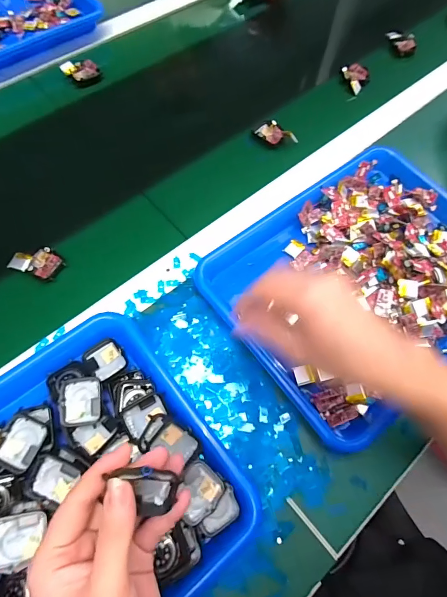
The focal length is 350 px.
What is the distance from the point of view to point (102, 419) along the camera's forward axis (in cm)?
32.9

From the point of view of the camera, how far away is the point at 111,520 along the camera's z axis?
203 mm

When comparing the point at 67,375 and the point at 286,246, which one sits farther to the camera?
the point at 286,246

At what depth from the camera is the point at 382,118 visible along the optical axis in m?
0.535

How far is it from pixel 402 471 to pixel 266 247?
10.66 inches

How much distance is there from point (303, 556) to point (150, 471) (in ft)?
0.634

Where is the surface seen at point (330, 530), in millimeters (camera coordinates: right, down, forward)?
(97, 211, 318)

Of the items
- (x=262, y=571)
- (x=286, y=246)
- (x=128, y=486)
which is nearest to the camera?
(x=128, y=486)

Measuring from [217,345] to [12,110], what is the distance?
0.463 metres

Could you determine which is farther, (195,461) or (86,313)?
(86,313)

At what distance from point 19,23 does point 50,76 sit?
0.389 ft

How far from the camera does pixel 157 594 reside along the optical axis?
0.754ft

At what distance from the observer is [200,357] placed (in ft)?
1.230

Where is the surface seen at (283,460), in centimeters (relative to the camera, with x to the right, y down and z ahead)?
(5.8, 15.6, 33.9)

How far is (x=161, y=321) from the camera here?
1.270 ft

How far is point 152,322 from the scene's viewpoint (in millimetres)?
385

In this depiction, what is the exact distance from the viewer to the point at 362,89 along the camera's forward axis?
1.834ft

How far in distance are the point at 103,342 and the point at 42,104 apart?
394mm

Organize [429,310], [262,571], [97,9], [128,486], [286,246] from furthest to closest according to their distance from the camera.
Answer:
1. [97,9]
2. [286,246]
3. [429,310]
4. [262,571]
5. [128,486]

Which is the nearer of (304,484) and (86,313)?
(304,484)

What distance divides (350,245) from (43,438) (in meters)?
0.373

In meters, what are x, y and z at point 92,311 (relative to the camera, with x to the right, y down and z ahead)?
(-0.145, 0.015, 0.388)

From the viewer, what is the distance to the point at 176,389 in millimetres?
339
